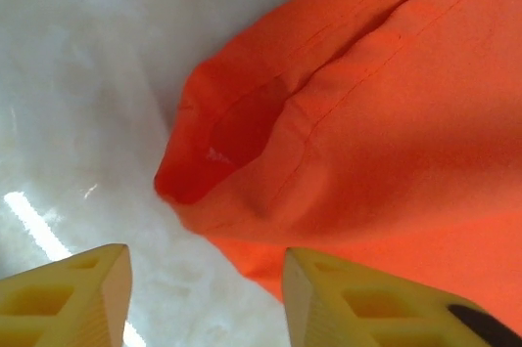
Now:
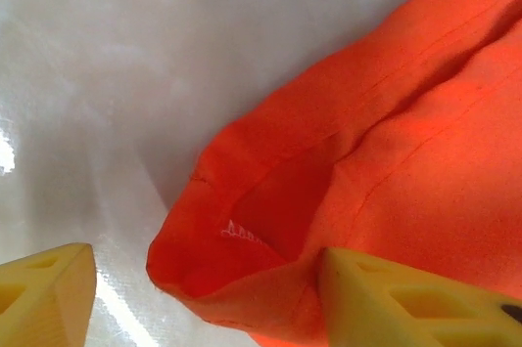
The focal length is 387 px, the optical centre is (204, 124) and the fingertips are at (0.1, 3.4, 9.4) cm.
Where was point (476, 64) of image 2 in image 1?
[398, 16]
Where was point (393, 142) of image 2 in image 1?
[332, 83]
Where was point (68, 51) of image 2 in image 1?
[60, 0]
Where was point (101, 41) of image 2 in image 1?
out of view
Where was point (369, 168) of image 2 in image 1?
[315, 102]
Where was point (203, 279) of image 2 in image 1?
[189, 189]
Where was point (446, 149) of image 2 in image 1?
[377, 88]
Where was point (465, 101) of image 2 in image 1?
[390, 48]
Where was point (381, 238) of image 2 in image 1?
[326, 164]
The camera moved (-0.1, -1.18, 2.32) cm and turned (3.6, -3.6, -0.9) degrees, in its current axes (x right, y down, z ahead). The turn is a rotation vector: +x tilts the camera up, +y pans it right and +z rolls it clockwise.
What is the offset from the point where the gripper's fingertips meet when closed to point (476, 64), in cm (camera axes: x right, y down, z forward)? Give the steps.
Same point in image 1: (398, 16)
Lens distortion: small
Corrected for the turn = (398, 16) rotated by (-3.6, 3.6, 0.9) degrees = (428, 42)
Disparity in x = 428 - 476 = -48 px
Pixels from centre = 428 - 204 = 224 px
Depth = (focal length * move right - pixels from centre * move ahead) / disparity = (387 * (-0.1) - 224 * 2.32) / (-48) = (-38.7 - 519.68) / (-48) = -558.38 / (-48) = 11.6 cm
Right of the camera = (x - centre x) * depth / focal length = (476 - 204) * 11.6 / 387 = 8.2 cm
Down from the camera = (y - centre y) * depth / focal length = (64 - 124) * 11.6 / 387 = -1.8 cm
From the fingertips = (right, down, depth) - fingertips = (8.2, -1.8, 11.6) - (0.1, 3.4, 9.4) = (8.1, -5.2, 2.2) cm
Between the fingers? no
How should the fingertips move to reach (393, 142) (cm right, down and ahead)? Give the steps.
Same point in image 1: (332, 83)
Lens distortion: small
Corrected for the turn = (332, 83) rotated by (-3.6, 3.6, 0.9) degrees = (359, 109)
Disparity in x = 359 - 393 = -34 px
Pixels from centre = 359 - 204 = 155 px
Depth = (focal length * move right - pixels from centre * move ahead) / disparity = (387 * (-0.1) - 155 * 2.32) / (-34) = (-38.7 - 359.6) / (-34) = -398.3 / (-34) = 11.7 cm
Right of the camera = (x - centre x) * depth / focal length = (393 - 204) * 11.7 / 387 = 5.7 cm
Down from the camera = (y - centre y) * depth / focal length = (142 - 124) * 11.7 / 387 = 0.5 cm
From the fingertips = (right, down, depth) - fingertips = (5.7, 0.5, 11.7) - (0.1, 3.4, 9.4) = (5.6, -2.9, 2.3) cm
Between the fingers? no
